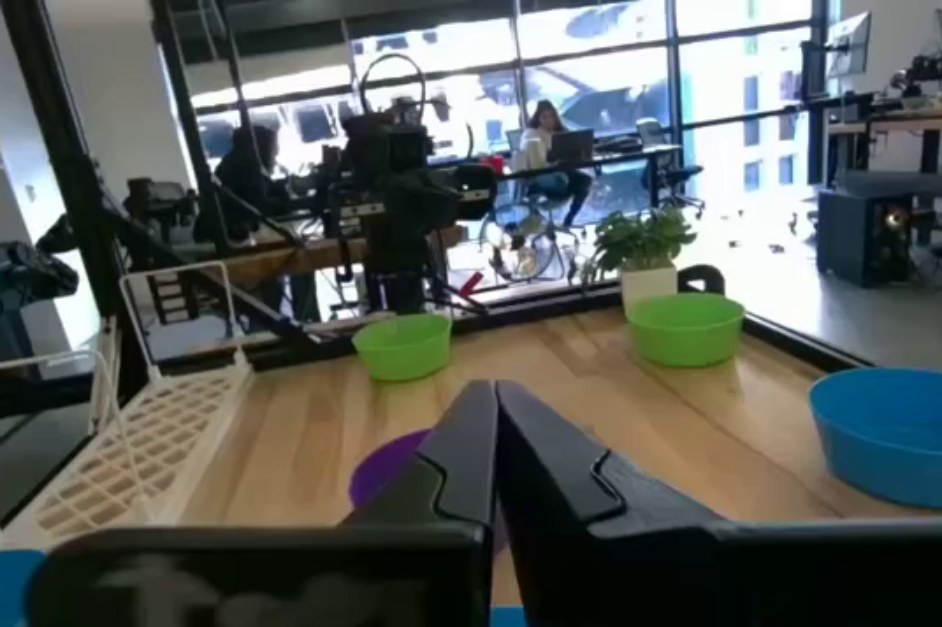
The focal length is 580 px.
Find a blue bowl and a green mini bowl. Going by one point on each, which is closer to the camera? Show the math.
Blue bowl: at (916, 427), depth: about 40.1 cm
Green mini bowl: at (666, 339), depth: about 56.5 cm
Compare the depths: 40.1 < 56.5
Closer to the camera: blue bowl
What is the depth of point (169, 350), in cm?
82.1
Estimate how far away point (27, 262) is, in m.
0.87
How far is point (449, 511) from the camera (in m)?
0.06
